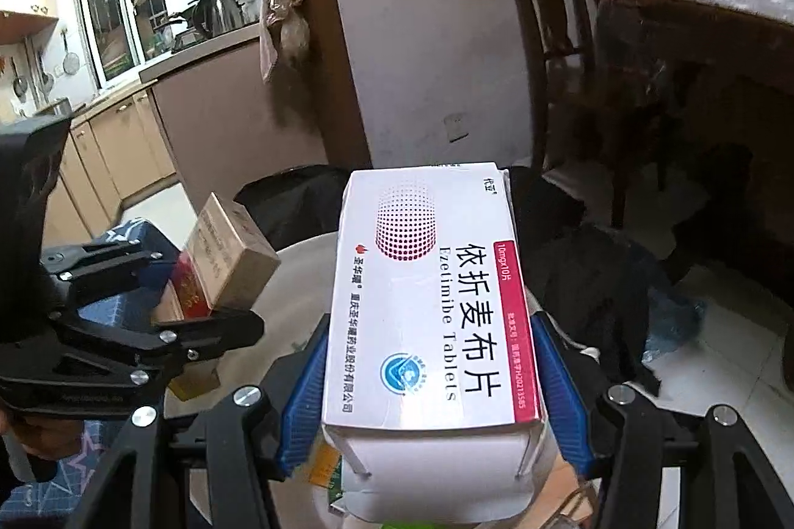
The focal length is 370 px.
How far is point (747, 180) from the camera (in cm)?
64.7
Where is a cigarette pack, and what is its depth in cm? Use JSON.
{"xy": [224, 257], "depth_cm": 14.5}
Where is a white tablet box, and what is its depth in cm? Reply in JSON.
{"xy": [433, 299], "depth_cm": 11.4}
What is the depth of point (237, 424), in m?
0.06
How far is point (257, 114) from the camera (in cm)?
108.1
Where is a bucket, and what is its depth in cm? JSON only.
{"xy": [285, 293], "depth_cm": 29.0}
